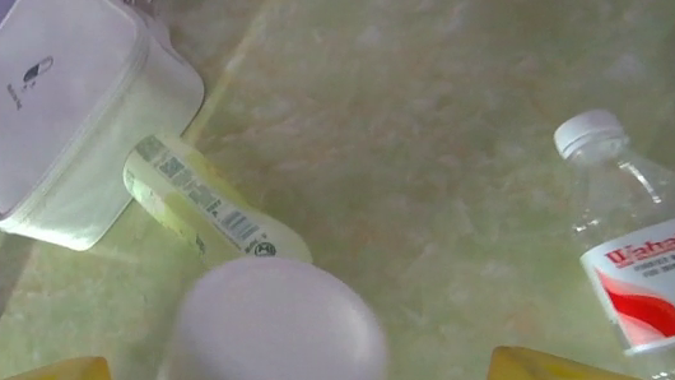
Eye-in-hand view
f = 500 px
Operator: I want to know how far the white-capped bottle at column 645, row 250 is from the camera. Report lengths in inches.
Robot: about 8.7 in
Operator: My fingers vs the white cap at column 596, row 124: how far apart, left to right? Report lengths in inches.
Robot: right 6.4 in
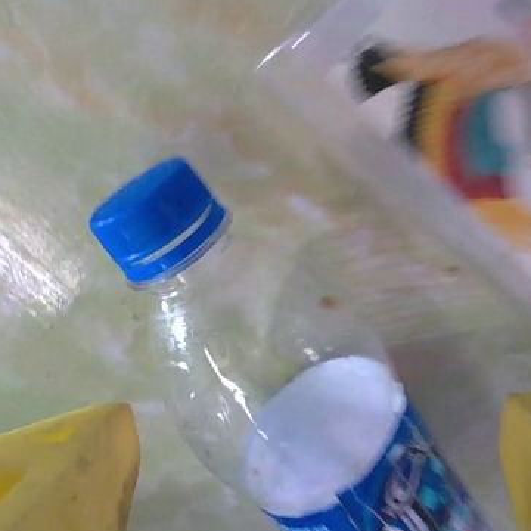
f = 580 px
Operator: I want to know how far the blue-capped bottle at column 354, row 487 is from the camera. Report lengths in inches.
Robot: about 6.2 in
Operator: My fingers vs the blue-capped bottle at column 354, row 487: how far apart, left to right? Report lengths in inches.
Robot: right 0.4 in
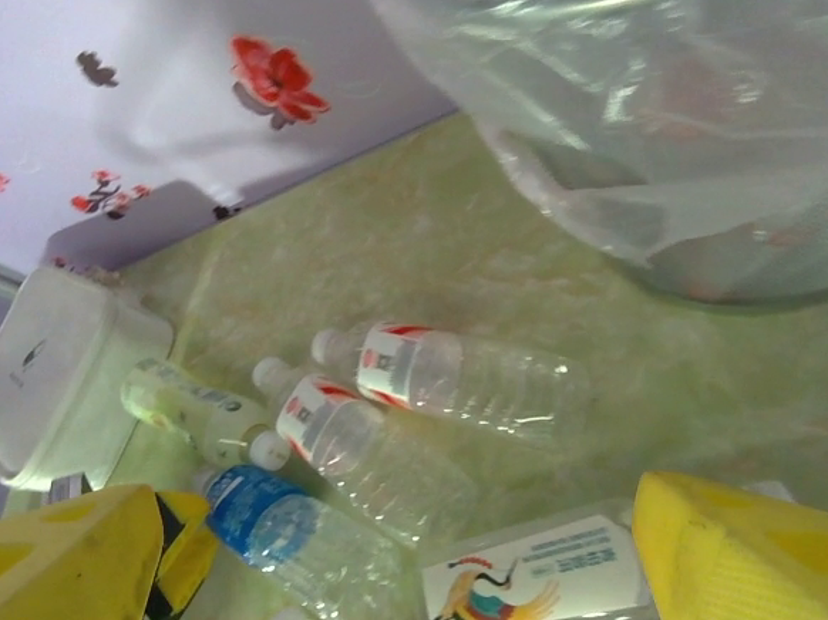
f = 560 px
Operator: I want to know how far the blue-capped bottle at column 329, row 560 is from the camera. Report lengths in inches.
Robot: about 15.3 in
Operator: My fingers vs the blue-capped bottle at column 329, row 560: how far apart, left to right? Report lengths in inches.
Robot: left 1.6 in
